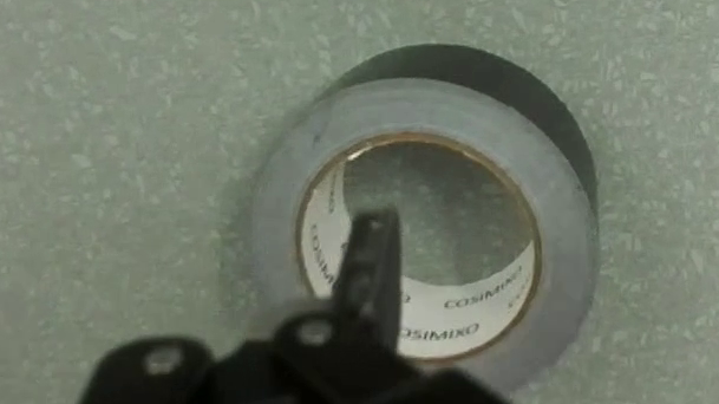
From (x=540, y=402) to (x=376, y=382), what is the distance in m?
0.262

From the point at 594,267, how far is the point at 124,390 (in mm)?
191

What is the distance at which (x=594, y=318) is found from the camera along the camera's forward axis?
330 mm

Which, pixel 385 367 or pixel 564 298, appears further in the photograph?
pixel 564 298

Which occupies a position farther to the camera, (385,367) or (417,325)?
(417,325)

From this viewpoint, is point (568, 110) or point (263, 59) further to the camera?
point (263, 59)

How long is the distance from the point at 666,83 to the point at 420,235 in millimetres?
109

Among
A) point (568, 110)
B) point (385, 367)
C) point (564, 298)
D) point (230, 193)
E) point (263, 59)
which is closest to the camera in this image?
point (385, 367)

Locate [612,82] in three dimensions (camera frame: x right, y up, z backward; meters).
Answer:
(0.089, 0.042, -0.295)

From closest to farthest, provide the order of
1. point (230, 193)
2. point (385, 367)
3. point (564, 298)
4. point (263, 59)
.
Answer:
point (385, 367) → point (564, 298) → point (263, 59) → point (230, 193)

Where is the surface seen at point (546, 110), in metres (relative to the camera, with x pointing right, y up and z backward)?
(0.062, 0.030, -0.283)

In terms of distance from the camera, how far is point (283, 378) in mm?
115

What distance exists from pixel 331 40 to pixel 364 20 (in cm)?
1.5

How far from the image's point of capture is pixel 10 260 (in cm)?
39.0

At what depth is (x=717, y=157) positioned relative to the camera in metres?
0.295

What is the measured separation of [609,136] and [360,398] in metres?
0.226

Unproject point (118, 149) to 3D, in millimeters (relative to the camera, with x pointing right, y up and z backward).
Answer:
(-95, 22, -357)

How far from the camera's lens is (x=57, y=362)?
405 millimetres

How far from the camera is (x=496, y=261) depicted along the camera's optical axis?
33.2 centimetres

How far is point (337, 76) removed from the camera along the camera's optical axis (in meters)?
0.322

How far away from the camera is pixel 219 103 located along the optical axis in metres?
0.338

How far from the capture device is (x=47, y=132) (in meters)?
0.362

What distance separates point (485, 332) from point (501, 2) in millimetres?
114
